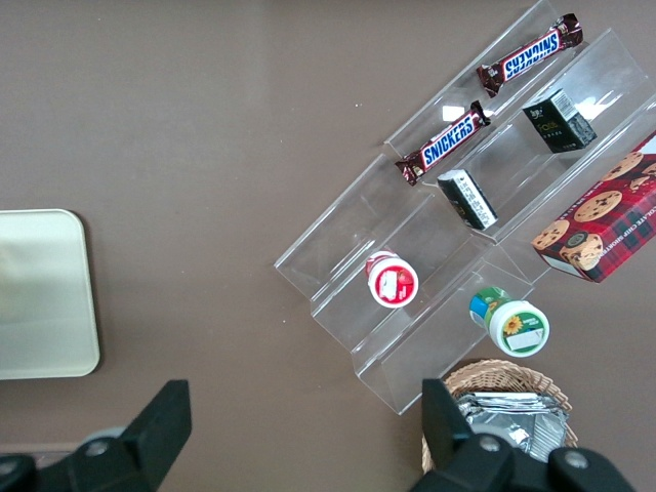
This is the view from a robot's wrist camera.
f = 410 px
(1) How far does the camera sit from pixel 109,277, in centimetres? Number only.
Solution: 60.9
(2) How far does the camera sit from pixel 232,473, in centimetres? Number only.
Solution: 65.4
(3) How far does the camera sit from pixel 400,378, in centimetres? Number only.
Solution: 54.2
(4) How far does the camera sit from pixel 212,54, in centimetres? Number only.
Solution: 56.9
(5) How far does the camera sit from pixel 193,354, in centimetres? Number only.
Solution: 62.7
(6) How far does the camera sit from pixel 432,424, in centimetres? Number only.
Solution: 12.7
